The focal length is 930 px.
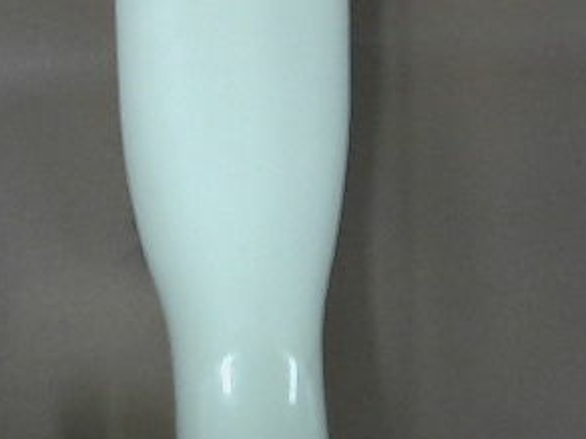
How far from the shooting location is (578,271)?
0.720ft

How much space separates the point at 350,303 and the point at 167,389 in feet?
0.146

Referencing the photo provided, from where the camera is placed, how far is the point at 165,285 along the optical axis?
15.3 cm

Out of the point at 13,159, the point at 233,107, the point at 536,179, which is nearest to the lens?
the point at 233,107

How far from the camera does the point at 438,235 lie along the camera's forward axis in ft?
0.700

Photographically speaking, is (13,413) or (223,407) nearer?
(223,407)

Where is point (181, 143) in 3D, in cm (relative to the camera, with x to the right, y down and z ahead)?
(-1.8, -1.2, 14.8)

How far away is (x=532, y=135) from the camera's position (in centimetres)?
21.7

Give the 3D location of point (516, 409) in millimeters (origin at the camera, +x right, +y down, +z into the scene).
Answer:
(50, 43, 217)

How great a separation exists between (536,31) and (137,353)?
116mm

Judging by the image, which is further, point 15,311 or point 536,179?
point 536,179

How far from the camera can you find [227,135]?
0.485 feet

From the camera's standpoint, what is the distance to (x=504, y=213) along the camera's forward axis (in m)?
0.216

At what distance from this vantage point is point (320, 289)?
0.155m

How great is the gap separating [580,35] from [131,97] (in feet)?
0.380

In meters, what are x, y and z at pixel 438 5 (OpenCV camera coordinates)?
(0.033, -0.048, 0.213)

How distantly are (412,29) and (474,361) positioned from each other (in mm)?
76

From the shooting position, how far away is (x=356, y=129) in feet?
0.688

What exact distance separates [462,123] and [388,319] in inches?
1.86

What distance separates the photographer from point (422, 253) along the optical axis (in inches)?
8.38

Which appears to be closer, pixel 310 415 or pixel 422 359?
pixel 310 415

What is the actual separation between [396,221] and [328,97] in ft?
0.213

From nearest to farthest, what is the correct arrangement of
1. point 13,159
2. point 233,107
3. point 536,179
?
1. point 233,107
2. point 13,159
3. point 536,179
